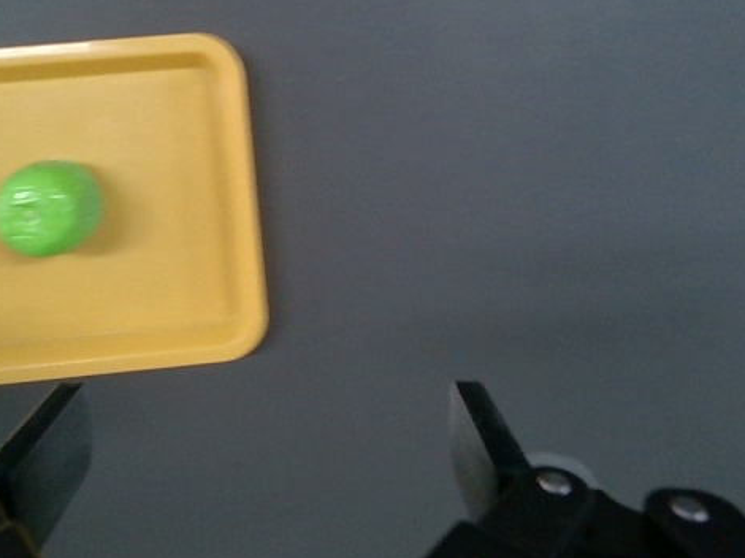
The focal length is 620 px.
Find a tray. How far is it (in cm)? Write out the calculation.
Pixel: (162, 289)
Edge pixels: (17, 47), (48, 377)
Size in the image = sqrt((48 - 17)^2 + (377 - 47)^2) = 331 px
Real size: about 26.1 cm
Distance from the camera = focal length * real size / size in the image = 620 * 26.1 / 331 = 48.9 cm
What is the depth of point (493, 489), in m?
0.114
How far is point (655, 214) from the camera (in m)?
0.545
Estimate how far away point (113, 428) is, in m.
0.524
